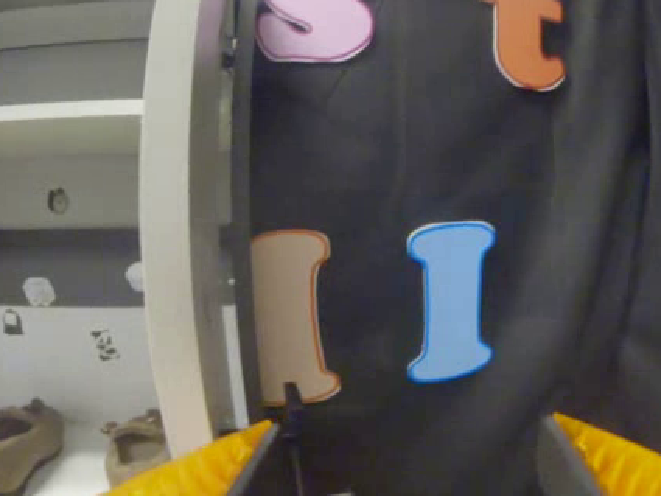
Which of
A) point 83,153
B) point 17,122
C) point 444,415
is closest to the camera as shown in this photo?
point 17,122

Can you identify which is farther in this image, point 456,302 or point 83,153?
point 456,302

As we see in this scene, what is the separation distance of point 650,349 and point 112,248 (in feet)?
2.909

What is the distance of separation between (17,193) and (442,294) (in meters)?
0.644

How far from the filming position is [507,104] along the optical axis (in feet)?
2.373

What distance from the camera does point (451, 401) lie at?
0.784m

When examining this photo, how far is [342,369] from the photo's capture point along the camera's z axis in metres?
0.744

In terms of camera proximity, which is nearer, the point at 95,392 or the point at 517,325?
the point at 95,392

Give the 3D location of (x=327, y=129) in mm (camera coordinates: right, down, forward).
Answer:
(-7, -190, 688)

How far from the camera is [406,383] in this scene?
765 mm

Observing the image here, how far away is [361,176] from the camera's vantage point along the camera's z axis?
0.701 m

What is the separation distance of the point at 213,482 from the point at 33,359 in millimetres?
635

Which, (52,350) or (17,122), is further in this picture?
(52,350)

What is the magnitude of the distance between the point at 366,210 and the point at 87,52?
18.38 inches

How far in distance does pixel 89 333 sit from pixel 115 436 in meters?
0.184

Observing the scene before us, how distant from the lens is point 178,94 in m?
0.136

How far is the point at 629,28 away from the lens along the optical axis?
747mm

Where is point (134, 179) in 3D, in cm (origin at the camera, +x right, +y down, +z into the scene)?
(-26.0, -9.7, 61.3)

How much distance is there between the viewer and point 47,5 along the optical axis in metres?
0.387

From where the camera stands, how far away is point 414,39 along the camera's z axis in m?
0.691

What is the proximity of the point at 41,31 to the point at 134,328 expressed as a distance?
17.46 inches

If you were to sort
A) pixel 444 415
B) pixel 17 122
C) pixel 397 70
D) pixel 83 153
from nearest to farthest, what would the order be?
1. pixel 17 122
2. pixel 83 153
3. pixel 397 70
4. pixel 444 415

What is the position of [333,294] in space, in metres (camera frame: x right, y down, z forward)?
(0.004, 0.077, 0.720)
